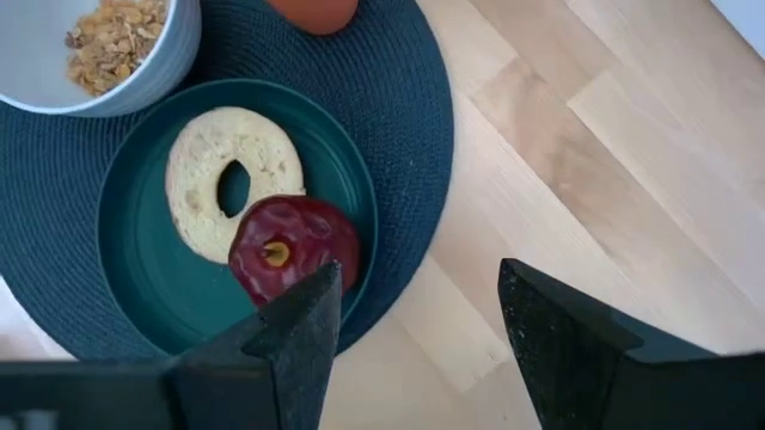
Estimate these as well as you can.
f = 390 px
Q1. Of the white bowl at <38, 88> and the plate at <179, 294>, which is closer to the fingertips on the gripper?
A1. the plate

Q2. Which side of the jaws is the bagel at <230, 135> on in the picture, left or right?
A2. left

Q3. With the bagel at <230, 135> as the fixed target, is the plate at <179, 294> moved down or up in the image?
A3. up

